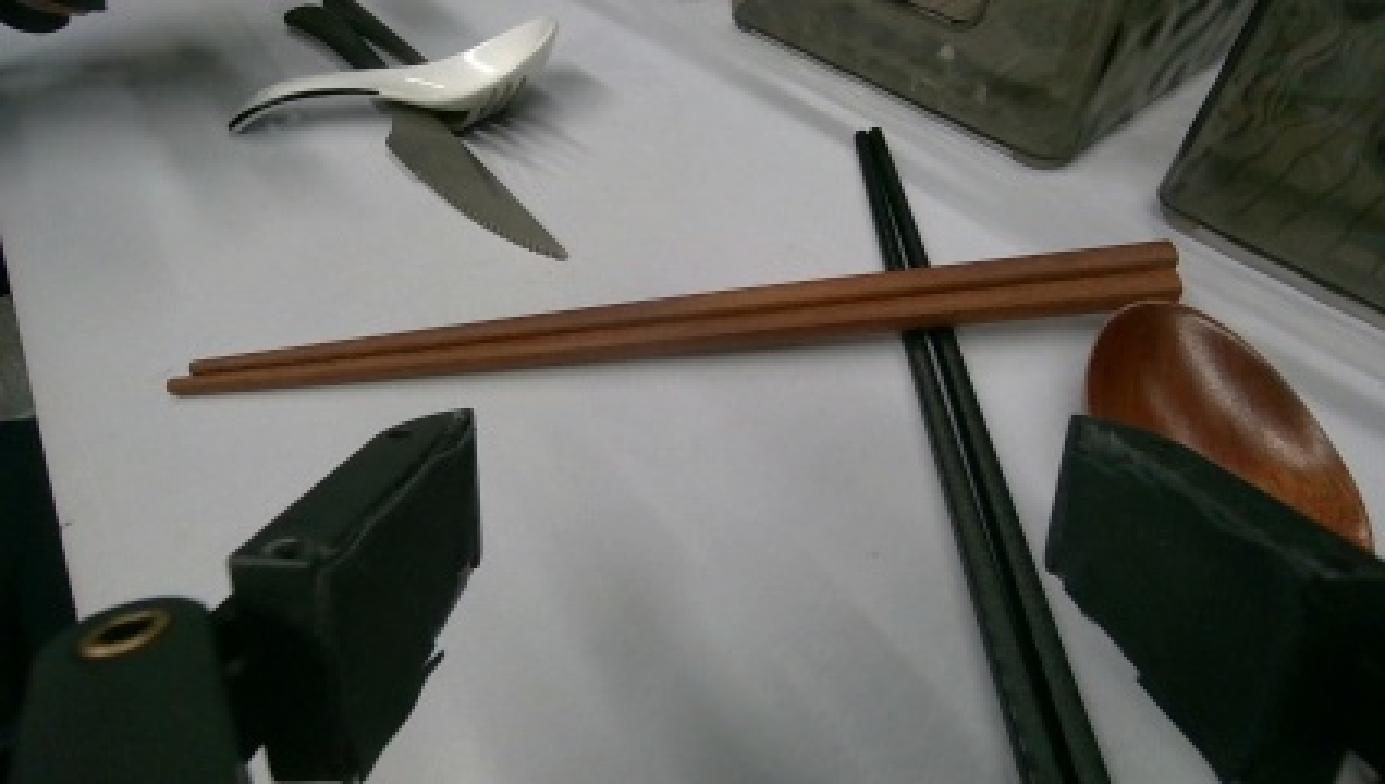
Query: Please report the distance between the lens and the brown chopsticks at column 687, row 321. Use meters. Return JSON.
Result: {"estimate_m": 0.176}
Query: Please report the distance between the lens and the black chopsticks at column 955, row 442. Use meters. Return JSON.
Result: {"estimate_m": 0.151}
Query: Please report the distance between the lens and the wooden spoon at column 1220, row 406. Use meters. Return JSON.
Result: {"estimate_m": 0.132}
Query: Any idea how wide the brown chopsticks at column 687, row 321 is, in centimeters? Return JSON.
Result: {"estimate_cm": 1.4}
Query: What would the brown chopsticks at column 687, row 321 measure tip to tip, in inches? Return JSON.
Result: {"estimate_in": 10.0}
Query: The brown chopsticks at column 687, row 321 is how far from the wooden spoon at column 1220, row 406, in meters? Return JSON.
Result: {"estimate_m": 0.111}
